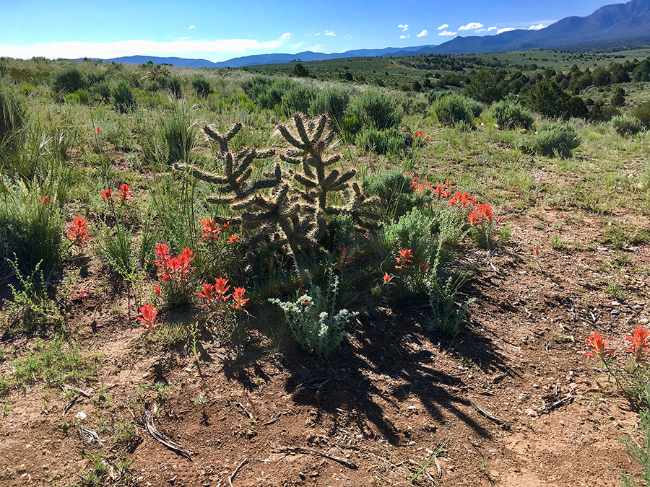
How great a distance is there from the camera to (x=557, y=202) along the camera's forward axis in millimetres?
4336

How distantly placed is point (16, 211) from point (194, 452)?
2.31 meters

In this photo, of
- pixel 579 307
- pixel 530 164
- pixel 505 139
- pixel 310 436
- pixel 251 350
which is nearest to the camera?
pixel 310 436

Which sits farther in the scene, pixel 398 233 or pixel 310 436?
pixel 398 233

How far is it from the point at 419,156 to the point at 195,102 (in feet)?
15.4

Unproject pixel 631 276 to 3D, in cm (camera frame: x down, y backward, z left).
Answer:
(27, -306, -253)

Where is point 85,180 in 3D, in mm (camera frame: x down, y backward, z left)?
(-690, -4078, 2630)

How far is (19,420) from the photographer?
1.78m

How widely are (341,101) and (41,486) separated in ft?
26.8

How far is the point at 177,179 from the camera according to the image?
367cm

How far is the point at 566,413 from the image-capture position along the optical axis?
1.98 meters

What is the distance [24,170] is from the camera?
3680mm

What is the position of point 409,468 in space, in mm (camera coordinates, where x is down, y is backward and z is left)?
(1033, -1702, -389)

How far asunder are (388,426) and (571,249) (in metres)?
2.65

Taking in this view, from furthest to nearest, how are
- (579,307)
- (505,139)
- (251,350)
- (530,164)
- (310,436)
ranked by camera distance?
(505,139), (530,164), (579,307), (251,350), (310,436)

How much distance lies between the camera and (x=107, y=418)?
184cm

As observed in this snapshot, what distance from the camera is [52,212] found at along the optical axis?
2.84 metres

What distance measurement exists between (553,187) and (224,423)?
4.79 meters

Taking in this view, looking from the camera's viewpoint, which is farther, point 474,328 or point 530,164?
point 530,164

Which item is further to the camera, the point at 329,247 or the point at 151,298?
the point at 329,247

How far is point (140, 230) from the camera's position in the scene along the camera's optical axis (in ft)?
10.8

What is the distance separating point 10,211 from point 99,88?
363 inches

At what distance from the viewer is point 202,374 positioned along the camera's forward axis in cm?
212
